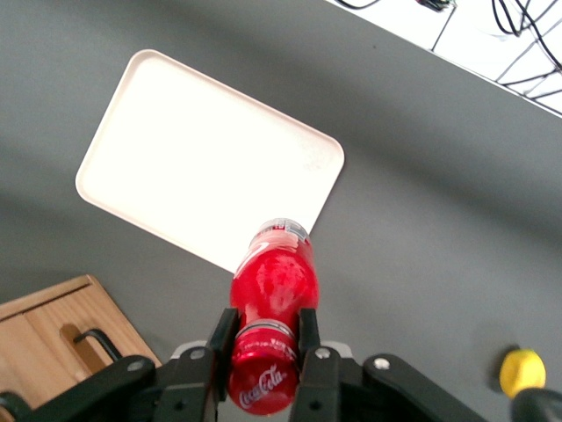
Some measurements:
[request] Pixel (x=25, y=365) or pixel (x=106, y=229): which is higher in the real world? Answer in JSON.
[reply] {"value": "pixel (x=25, y=365)"}
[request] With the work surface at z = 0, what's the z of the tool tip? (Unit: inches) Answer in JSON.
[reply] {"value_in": 16.0}
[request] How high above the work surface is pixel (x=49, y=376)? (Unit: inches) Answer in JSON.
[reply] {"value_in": 6.8}
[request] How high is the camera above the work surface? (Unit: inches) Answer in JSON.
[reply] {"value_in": 22.0}
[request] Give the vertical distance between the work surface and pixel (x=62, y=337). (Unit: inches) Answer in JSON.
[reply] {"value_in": 5.0}
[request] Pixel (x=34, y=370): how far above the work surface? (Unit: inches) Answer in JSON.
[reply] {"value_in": 7.1}
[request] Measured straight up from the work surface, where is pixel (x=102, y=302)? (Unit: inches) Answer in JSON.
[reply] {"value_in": 1.1}
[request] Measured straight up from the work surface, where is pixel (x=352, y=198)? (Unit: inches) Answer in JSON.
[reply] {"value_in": 0.0}
